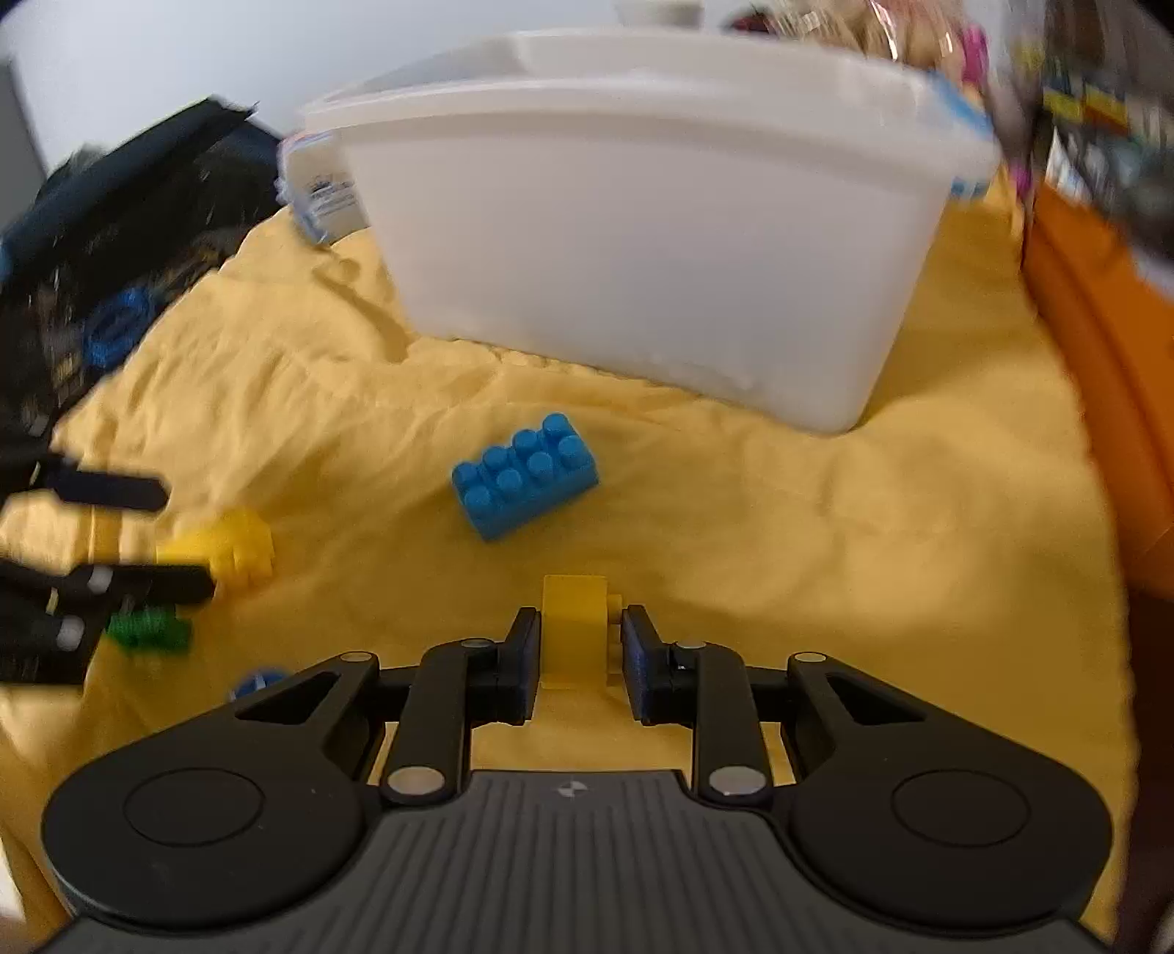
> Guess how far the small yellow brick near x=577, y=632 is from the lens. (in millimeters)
132 mm
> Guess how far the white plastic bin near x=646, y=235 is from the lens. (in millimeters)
177 mm
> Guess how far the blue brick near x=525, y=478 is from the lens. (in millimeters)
192 mm
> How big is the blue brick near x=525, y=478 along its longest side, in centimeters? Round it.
5 cm
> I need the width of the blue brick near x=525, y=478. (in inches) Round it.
1 in
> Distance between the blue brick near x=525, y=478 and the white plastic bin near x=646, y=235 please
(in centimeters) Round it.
10 cm
